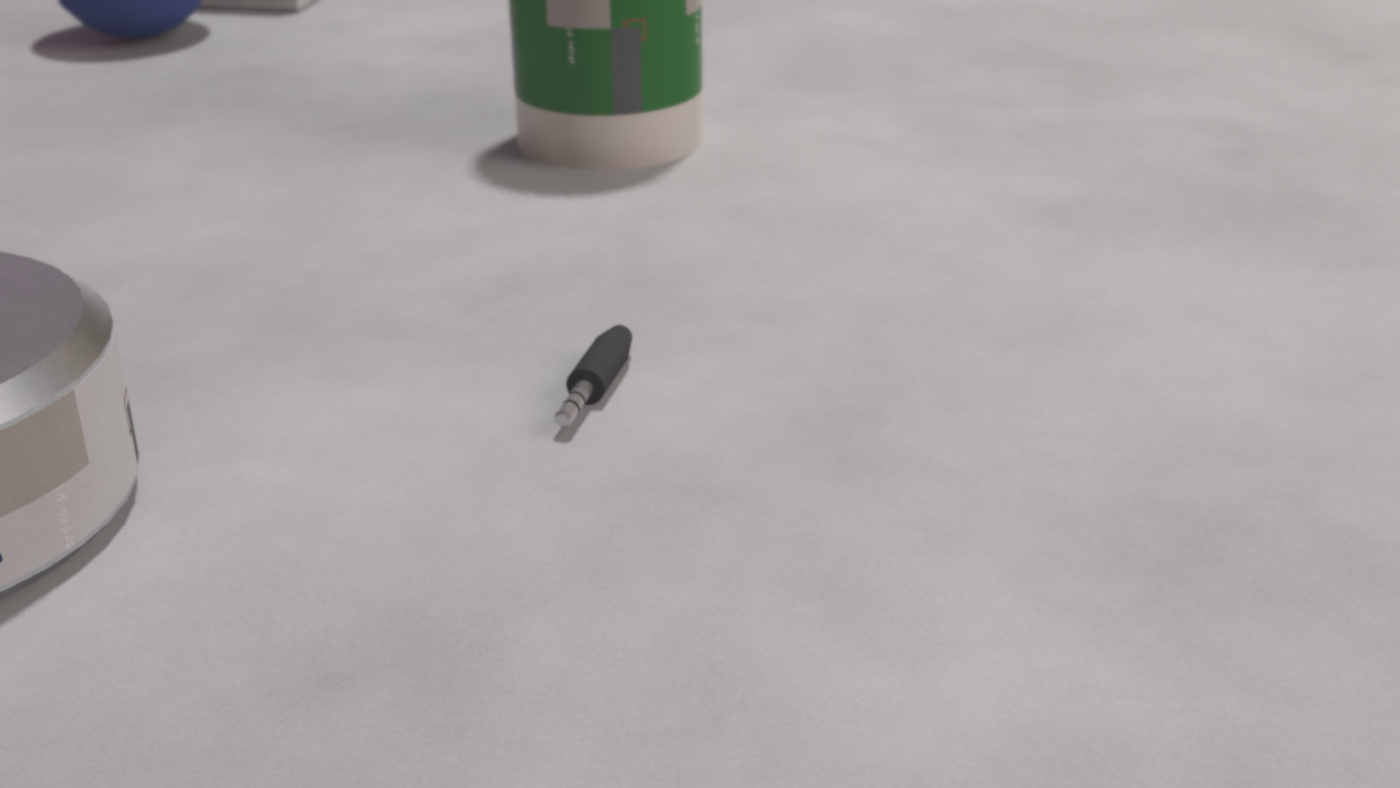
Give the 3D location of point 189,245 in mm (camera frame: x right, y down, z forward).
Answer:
(-123, -36, 399)

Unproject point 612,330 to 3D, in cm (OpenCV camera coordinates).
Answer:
(-1.8, -1.3, 33.5)

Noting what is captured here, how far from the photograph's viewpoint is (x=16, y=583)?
26.1 centimetres

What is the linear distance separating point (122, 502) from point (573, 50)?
19.3cm

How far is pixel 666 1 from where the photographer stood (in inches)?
16.87

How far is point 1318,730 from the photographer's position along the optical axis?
0.232 metres

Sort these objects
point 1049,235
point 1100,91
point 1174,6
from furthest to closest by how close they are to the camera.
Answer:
point 1174,6 → point 1100,91 → point 1049,235

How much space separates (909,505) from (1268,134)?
23.2cm

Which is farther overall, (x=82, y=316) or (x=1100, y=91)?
(x=1100, y=91)

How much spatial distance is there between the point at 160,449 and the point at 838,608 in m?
0.133

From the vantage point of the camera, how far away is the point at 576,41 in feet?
1.403

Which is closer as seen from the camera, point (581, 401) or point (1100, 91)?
point (581, 401)

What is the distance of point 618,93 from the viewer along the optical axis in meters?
0.433

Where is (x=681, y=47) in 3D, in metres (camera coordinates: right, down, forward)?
(-0.005, -0.091, 0.438)

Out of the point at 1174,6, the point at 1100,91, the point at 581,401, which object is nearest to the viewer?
the point at 581,401

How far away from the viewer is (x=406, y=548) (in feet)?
0.908

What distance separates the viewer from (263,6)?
598 mm

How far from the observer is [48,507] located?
0.263m

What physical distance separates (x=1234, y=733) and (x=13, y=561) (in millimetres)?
185

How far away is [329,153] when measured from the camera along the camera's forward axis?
1.503ft

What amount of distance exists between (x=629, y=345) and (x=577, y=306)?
33mm

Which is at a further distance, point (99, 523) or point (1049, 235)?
point (1049, 235)
